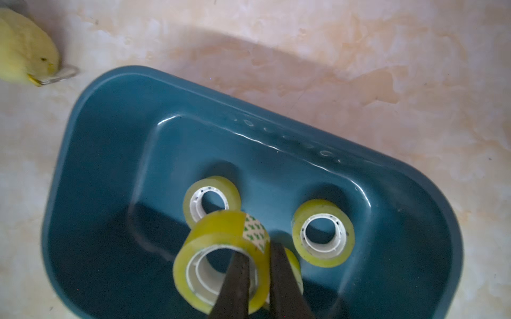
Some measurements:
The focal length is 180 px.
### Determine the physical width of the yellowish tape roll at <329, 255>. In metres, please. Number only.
0.049

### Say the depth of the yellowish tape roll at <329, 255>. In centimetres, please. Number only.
14.8

